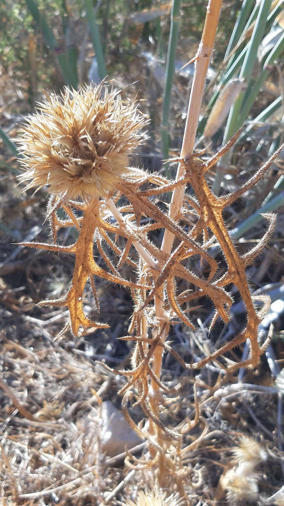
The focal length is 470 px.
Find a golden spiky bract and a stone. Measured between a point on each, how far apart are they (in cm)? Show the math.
Golden spiky bract: pixel (81, 142), depth ~ 15.6 cm
Stone: pixel (116, 431), depth ~ 28.3 cm
Offset in the image plane ~ 14.4 cm
Depth offset = 28.3 - 15.6 = 12.7 cm
Total distance = sqrt(offset in the image plane**2 + depth offset**2) = sqrt(14.4**2 + 12.7**2) = 19.2 cm
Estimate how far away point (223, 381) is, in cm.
28.9
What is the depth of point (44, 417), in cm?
29.7
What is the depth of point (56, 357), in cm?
32.9
